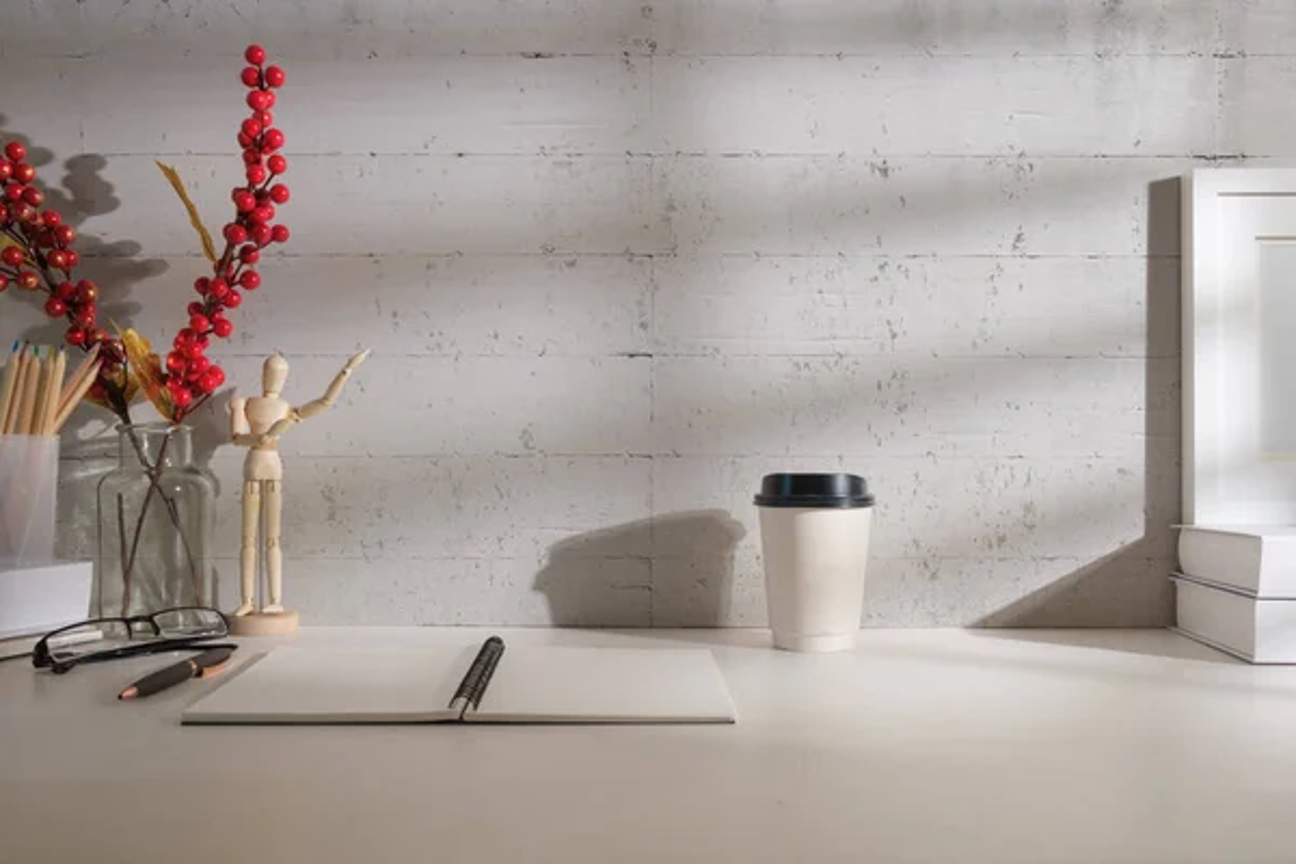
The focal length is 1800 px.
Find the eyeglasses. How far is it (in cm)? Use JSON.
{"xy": [128, 638], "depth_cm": 126.0}
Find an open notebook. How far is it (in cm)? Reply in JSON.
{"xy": [474, 685], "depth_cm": 106.5}
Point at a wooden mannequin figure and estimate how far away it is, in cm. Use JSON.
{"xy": [268, 489], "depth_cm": 132.2}
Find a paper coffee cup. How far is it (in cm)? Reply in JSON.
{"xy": [815, 558], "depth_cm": 123.0}
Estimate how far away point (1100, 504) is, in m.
1.37
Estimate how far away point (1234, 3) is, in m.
1.38
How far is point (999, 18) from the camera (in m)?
1.37
